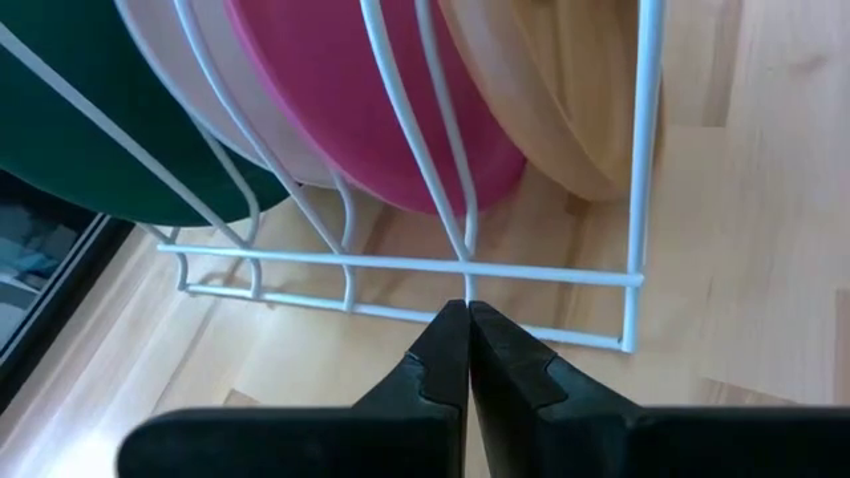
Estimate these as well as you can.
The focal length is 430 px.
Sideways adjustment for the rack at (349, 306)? 0.055 m left.
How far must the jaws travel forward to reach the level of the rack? About 0.120 m.
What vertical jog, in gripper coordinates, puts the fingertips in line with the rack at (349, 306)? 0.061 m down.
